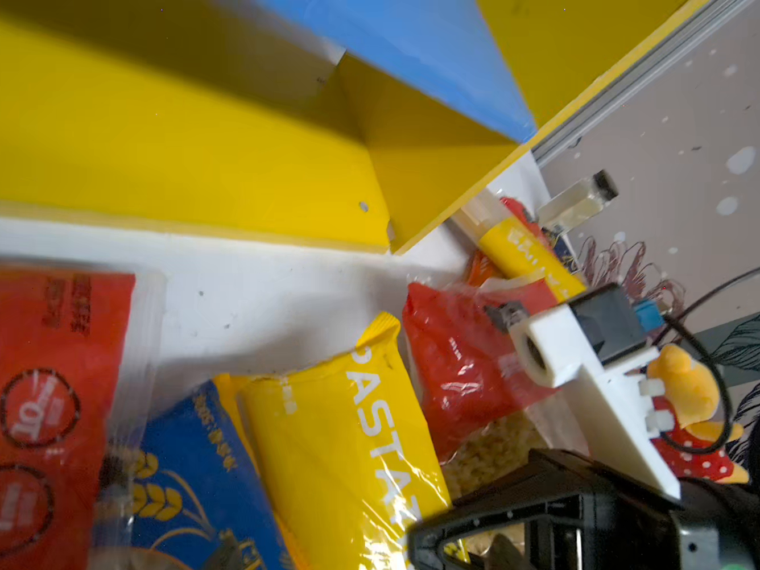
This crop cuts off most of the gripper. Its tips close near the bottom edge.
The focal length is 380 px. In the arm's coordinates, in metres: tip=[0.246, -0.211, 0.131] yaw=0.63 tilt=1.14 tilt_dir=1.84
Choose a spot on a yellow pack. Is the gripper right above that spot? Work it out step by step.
Yellow pack: at (344, 449)
Spot straight below the gripper: (211, 566)
Error right in the image ≈ 0.035 m
Error up in the image ≈ 0.043 m
Image right, in the arm's axes = (cos(yaw), sin(yaw)) = (cos(0.63), sin(0.63)) = (0.808, 0.589)
Image up, in the arm's axes = (-sin(yaw), cos(yaw)) = (-0.589, 0.808)
Move = error right × image right + error up × image up = 0.035 × (0.808, 0.589) + 0.043 × (-0.589, 0.808) = (0.003, 0.055) m
Target = tip + move = (0.246, -0.211) + (0.003, 0.055) = (0.249, -0.156) m
Length of the move = √(0.003² + 0.055²) = 0.055 m
Lined up (within 0.02 m)? 0.055 ≥ 0.02, so no
